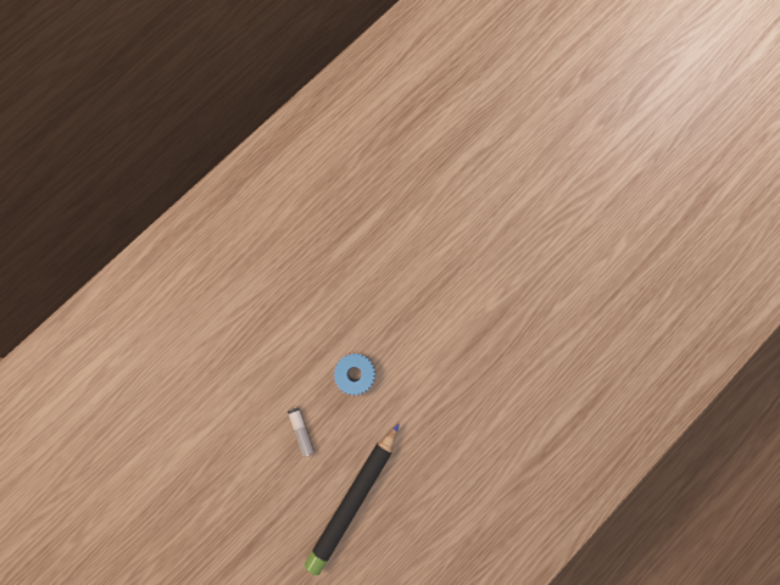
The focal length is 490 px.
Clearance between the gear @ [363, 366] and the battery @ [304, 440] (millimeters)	41 mm
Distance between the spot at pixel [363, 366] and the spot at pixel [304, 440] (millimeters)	86 mm
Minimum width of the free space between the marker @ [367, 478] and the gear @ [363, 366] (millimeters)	41 mm
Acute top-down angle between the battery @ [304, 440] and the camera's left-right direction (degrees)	69 degrees
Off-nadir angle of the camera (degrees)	10 degrees
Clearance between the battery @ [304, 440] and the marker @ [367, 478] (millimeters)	45 mm
